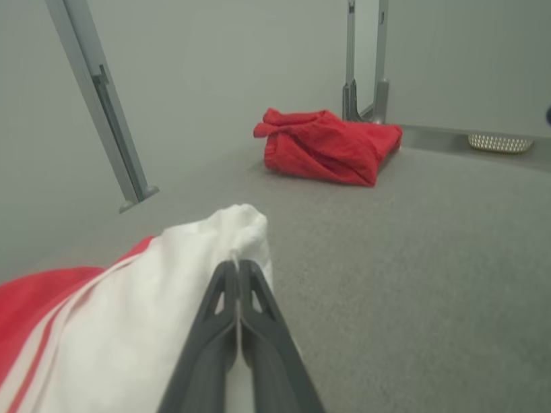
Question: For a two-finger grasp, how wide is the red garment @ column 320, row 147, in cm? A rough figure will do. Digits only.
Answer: 7

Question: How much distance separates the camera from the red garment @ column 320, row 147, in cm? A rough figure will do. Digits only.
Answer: 36

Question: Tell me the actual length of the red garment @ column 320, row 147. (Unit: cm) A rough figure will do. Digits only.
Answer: 16

